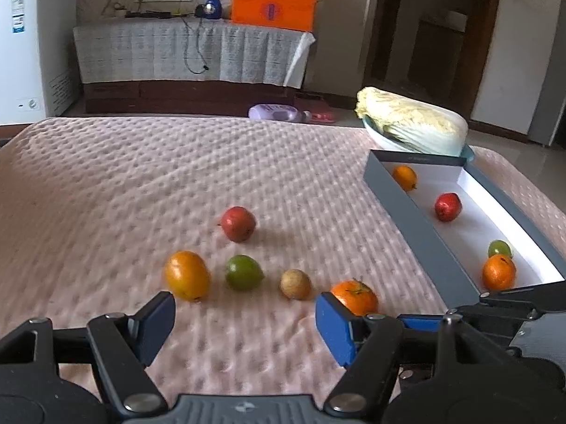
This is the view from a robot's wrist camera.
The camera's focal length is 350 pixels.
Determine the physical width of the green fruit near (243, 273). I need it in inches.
1.2 in.
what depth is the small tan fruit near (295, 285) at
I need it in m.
0.261 m.
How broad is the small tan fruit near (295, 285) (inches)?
1.0 in.
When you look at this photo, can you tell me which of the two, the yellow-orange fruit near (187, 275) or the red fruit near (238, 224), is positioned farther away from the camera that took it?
The red fruit.
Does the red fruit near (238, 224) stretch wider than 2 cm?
Yes.
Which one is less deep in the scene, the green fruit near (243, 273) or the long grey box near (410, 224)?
The green fruit.
